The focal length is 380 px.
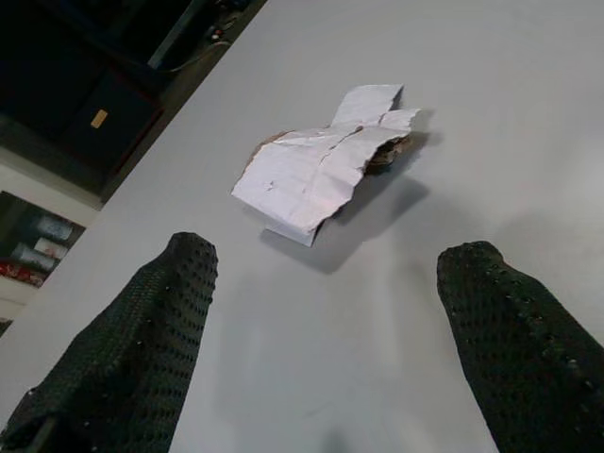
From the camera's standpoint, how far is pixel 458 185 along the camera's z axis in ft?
0.522

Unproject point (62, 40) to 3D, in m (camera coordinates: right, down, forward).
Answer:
(-0.506, -0.393, 0.820)

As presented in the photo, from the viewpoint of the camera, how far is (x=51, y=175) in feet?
3.107

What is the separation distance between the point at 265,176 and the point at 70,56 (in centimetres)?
87.6

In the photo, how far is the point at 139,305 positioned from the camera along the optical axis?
0.067 m

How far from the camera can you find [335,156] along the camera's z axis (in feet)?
0.551

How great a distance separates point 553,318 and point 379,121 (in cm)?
14.6

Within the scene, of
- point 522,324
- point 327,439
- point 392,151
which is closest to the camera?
point 522,324

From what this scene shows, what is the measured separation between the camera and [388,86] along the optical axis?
213 mm

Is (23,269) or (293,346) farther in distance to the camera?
(23,269)

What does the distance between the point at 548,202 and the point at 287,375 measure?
0.119 meters

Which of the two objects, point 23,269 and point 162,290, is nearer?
point 162,290

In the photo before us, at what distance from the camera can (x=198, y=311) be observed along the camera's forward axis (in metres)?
0.088

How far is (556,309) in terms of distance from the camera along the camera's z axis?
0.221 ft

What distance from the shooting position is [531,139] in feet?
0.480

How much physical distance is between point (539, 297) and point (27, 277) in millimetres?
1242

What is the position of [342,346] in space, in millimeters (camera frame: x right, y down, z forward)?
(17, 49, 151)

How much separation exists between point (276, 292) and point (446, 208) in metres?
0.088

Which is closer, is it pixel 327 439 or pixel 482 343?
pixel 482 343

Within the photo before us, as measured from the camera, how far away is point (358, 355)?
14.6cm

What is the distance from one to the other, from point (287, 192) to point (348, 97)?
0.282ft

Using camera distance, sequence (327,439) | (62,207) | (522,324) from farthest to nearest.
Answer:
1. (62,207)
2. (327,439)
3. (522,324)

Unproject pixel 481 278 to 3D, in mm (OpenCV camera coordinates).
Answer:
(39, 12, 80)
